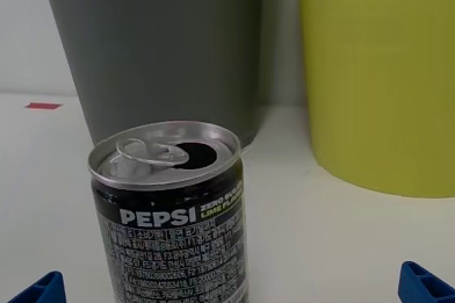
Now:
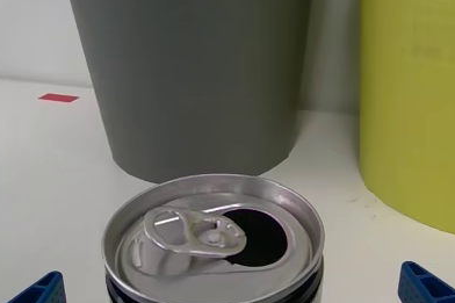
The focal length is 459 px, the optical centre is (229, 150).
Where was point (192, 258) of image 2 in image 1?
[151, 167]
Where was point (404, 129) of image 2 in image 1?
[339, 107]
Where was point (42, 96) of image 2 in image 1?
[29, 105]
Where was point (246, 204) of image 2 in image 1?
[190, 140]
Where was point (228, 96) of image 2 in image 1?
[192, 89]
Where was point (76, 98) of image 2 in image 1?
[59, 105]
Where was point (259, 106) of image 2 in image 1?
[220, 96]
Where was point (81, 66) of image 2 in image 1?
[63, 77]
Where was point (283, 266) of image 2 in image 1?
[211, 166]
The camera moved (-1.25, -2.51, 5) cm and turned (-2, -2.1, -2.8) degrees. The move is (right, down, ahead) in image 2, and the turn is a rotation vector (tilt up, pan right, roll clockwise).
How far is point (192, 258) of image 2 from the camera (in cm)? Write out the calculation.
Match in image 1: (151, 167)
Lens distortion: small
Without the rotation = (151, 167) rotated by (2, 2.1, 2.8) degrees = (168, 148)
Parallax in y = 148 - 258 = -110 px
Pixels from centre = 148 - 150 = -2 px
Depth = (focal length * move down - pixels from centre * move ahead) / parallax = (459 * (-2.51) - (-2) * 5) / (-110) = (-1152.09 - (-10)) / (-110) = -1142.09 / (-110) = 10.4 cm
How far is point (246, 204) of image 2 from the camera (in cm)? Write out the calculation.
Match in image 1: (190, 140)
Lens distortion: small
Without the rotation = (190, 140) rotated by (2, 2.1, 2.8) degrees = (208, 123)
Parallax in y = 123 - 204 = -81 px
Pixels from centre = 123 - 150 = -27 px
Depth = (focal length * move down - pixels from centre * move ahead) / parallax = (459 * (-2.51) - (-27) * 5) / (-81) = (-1152.09 - (-135)) / (-81) = -1017.09 / (-81) = 12.6 cm
